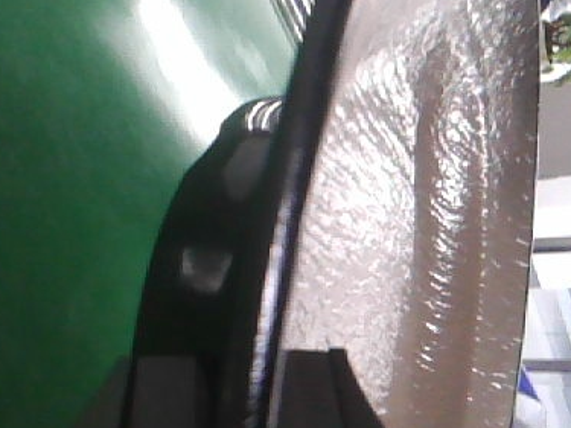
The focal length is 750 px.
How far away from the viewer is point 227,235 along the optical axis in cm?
13.7

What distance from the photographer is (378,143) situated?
186 millimetres

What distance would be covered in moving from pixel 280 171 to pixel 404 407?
5.86 inches

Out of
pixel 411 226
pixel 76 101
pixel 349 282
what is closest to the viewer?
pixel 349 282

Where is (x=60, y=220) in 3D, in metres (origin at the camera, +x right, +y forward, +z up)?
(-0.100, 0.327, -0.003)

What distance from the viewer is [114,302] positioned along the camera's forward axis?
351 mm

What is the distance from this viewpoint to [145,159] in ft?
1.304

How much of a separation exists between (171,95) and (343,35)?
0.346 m

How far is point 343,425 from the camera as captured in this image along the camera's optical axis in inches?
3.61

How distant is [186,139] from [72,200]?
11.6 centimetres

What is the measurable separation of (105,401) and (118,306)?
265 mm

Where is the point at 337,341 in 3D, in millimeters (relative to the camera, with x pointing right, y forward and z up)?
(13, 188, -32)

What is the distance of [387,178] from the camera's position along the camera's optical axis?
0.197 metres

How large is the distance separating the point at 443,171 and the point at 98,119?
0.658 feet

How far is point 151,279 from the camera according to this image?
148 millimetres

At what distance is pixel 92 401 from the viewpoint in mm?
96

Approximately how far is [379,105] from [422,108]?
0.027 metres

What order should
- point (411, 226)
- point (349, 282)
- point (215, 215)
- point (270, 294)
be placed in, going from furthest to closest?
point (411, 226)
point (349, 282)
point (215, 215)
point (270, 294)

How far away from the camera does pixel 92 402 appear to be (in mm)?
96

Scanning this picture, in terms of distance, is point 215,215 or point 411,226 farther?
point 411,226

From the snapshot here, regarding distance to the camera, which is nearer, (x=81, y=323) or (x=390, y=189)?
(x=390, y=189)

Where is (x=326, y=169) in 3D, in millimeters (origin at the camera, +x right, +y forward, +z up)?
(9, 163, 9)

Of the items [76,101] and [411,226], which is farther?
[76,101]
